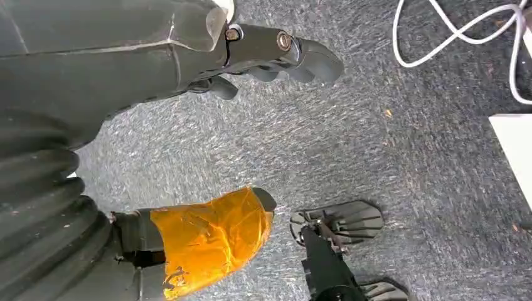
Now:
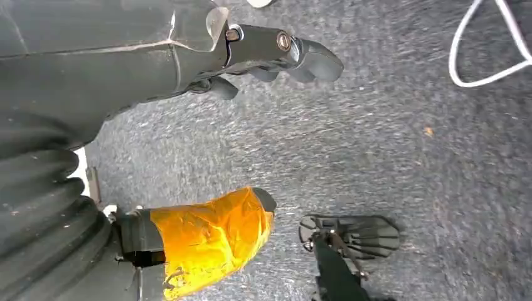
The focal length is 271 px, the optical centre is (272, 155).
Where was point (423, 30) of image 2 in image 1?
[365, 24]
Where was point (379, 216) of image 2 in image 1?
[361, 199]
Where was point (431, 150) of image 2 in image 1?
[394, 129]
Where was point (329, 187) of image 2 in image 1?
[310, 181]
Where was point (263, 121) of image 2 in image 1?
[241, 130]
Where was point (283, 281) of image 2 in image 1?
[285, 281]
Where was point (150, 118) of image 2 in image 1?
[139, 147]
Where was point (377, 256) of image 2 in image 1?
[365, 238]
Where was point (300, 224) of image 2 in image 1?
[290, 222]
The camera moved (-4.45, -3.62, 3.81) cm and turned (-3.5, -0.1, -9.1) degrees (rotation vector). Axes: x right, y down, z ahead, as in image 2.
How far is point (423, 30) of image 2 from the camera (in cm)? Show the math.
Same point in image 1: (365, 24)
Lens distortion: small
With the camera's turn undone = (365, 24) rotated by (3.5, 0.1, 9.1) degrees = (390, 20)
Disparity in x = 390 - 423 = -33 px
Pixels from centre = 390 - 272 = 118 px
Depth = (focal length * move right - pixels from centre * move ahead) / disparity = (271 * (-4.45) - 118 * 3.81) / (-33) = (-1205.95 - 449.58) / (-33) = -1655.53 / (-33) = 50.2 cm
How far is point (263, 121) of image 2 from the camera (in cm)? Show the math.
Same point in image 1: (241, 130)
Lens distortion: small
With the camera's turn undone = (241, 130) rotated by (3.5, 0.1, 9.1) degrees = (247, 109)
Disparity in x = 247 - 263 = -16 px
Pixels from centre = 247 - 272 = -25 px
Depth = (focal length * move right - pixels from centre * move ahead) / disparity = (271 * (-4.45) - (-25) * 3.81) / (-16) = (-1205.95 - (-95.25)) / (-16) = -1110.7 / (-16) = 69.4 cm
